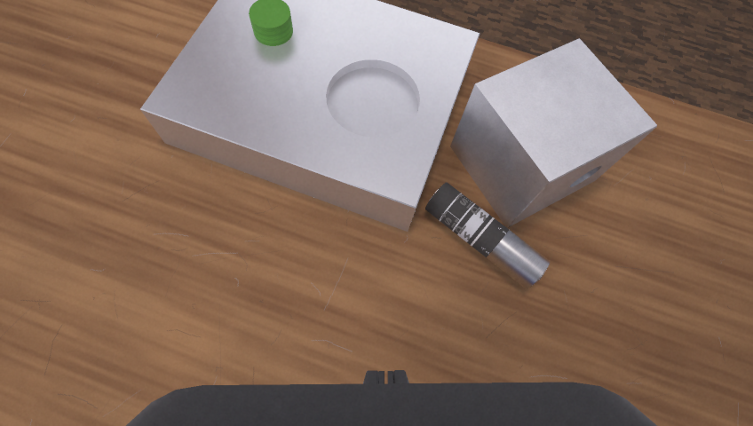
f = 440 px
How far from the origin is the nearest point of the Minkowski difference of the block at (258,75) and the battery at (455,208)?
4 mm
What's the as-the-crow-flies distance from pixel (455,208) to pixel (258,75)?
122 mm
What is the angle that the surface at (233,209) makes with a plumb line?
90 degrees
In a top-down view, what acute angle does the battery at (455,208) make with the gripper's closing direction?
41 degrees
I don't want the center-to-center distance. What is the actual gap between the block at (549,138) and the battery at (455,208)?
6 mm
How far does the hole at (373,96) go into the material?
6 mm
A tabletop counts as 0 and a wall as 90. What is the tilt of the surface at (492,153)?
90 degrees
